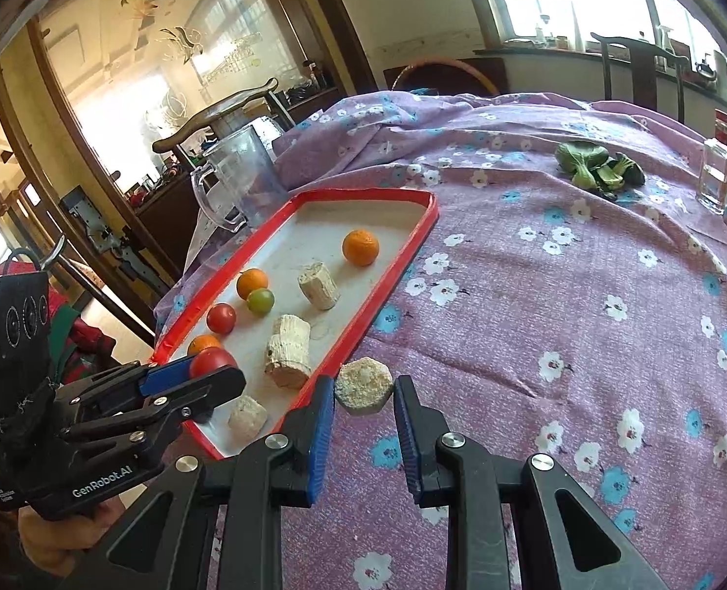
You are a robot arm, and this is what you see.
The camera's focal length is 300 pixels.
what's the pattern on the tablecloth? it has white and blue flowers on a purple background.
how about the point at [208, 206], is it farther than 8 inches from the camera Yes
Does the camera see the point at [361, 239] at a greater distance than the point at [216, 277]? No
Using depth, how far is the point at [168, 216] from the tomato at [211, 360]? Around 46.7 inches
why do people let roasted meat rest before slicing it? resting helps the meat hold onto its juices when it's cut.
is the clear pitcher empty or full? the clear pitcher looks empty.
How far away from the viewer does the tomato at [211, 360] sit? Around 6.0 inches
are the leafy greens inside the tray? no, they're lying on the tablecloth.
